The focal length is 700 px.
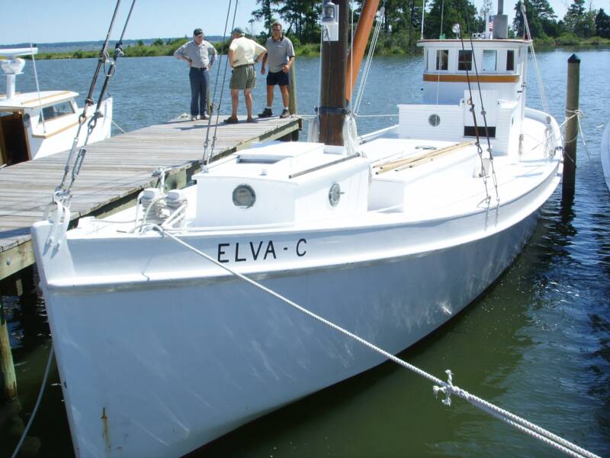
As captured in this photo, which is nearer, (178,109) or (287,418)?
(287,418)

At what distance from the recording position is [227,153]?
10633 mm

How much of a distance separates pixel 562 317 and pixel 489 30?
231 inches

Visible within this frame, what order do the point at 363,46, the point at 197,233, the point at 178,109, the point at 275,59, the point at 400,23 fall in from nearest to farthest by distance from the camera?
the point at 197,233 < the point at 363,46 < the point at 275,59 < the point at 178,109 < the point at 400,23

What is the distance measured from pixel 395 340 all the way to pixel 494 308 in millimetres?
2442

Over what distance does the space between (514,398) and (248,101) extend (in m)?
7.48

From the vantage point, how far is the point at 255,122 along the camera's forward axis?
13031 millimetres

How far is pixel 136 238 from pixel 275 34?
24.3 ft

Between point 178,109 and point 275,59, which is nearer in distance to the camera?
point 275,59

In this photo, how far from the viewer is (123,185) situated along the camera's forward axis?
8.22 meters

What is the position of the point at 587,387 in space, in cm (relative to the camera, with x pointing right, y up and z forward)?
(293, -164, 730)

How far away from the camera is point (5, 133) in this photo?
14289 mm

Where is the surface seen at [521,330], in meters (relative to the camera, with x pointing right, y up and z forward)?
(2.65, -1.25, 8.62)

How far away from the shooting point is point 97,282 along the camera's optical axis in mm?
5176

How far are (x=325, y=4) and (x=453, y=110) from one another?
4.29m

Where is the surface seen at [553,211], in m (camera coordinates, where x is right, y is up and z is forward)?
(4.93, 0.34, 13.93)

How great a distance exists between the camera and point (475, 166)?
9289 millimetres

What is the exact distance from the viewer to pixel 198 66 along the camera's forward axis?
12461 millimetres

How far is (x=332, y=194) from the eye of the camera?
259 inches

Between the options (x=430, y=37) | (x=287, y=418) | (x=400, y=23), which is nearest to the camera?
(x=287, y=418)

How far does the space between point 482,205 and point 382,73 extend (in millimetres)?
32350

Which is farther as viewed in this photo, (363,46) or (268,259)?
(363,46)

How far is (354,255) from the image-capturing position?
632 centimetres
